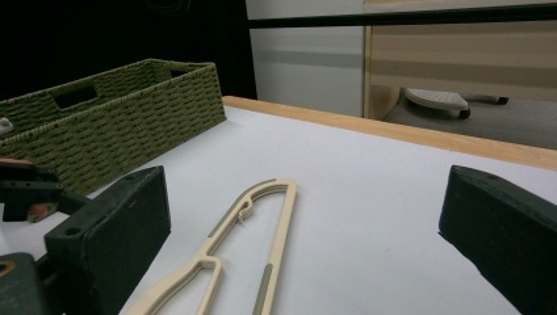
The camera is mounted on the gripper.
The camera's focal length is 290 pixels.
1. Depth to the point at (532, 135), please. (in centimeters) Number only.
145.3
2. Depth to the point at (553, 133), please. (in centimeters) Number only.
145.0
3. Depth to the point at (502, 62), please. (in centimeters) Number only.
114.2
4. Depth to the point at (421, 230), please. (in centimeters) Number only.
30.2
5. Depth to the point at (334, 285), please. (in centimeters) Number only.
26.1
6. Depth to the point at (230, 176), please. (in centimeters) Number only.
43.5
